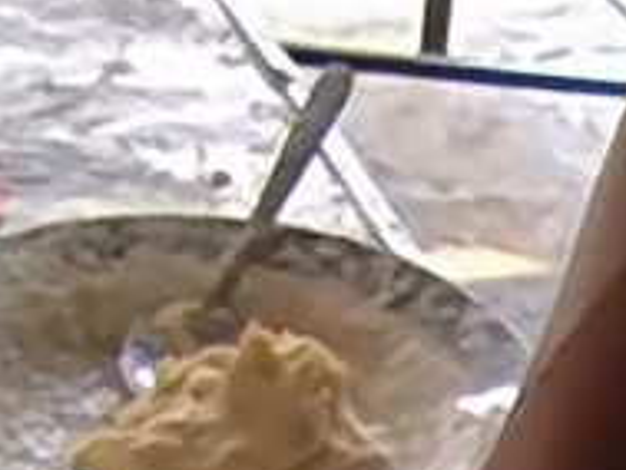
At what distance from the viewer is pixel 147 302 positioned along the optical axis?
663 mm

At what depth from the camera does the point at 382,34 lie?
269.5 cm

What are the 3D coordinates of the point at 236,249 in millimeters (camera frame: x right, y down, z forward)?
(-26, 5, 676)

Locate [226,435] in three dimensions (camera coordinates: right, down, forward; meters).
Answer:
(-0.024, 0.056, 0.554)

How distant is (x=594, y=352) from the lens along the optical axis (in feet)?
1.255

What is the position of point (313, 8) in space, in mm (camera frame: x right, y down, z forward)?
(-1, -306, 2701)

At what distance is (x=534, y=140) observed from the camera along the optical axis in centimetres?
246.2

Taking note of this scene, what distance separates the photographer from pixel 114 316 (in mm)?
660

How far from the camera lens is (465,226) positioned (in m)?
2.231

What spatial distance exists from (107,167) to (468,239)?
141.0cm

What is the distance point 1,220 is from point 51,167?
0.183 ft

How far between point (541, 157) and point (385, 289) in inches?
71.02

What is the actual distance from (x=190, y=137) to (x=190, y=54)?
0.324 ft

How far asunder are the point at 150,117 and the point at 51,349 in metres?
0.231

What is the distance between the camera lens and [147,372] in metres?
0.633

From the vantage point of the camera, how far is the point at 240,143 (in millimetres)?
825

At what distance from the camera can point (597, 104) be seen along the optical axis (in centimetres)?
255.9

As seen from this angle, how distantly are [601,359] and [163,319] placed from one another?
296 mm
